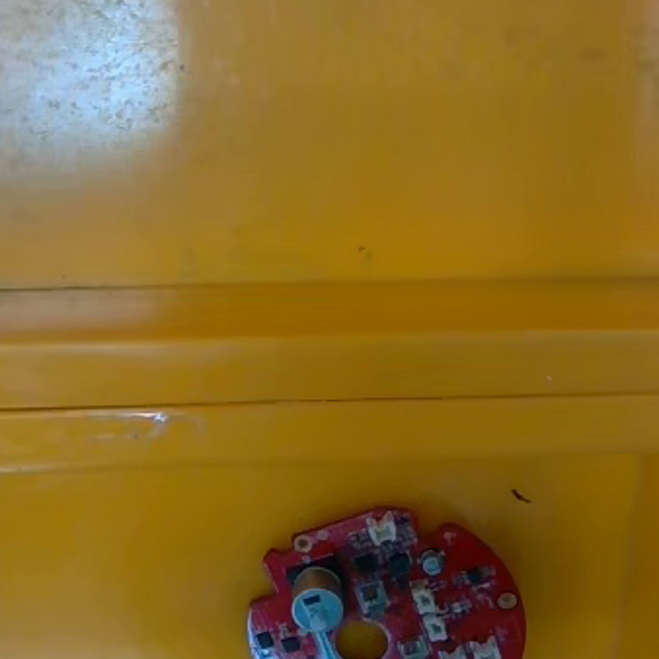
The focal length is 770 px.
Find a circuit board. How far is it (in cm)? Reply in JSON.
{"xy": [348, 630], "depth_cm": 26.1}
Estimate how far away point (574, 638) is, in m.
0.270
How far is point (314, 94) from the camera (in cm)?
21.6
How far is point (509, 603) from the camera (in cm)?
25.1
